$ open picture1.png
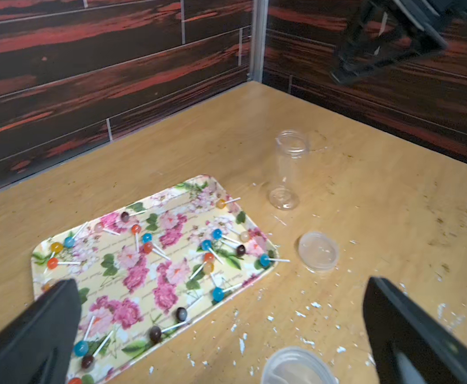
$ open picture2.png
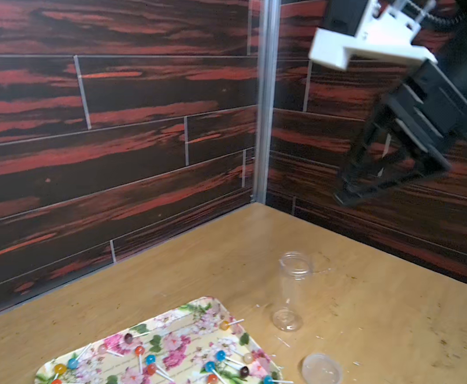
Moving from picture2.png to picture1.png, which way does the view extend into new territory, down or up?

down

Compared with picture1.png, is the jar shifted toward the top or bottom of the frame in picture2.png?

bottom

